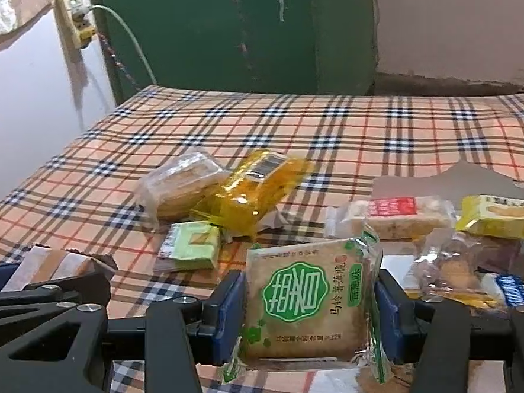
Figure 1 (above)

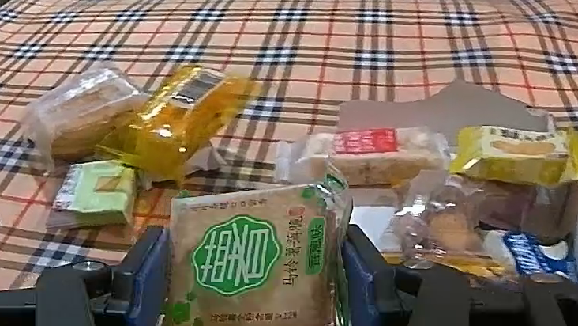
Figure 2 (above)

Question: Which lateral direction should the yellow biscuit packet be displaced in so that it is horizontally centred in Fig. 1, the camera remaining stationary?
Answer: Left.

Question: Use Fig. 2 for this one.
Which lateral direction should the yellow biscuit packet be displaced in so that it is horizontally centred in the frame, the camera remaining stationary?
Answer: Left.

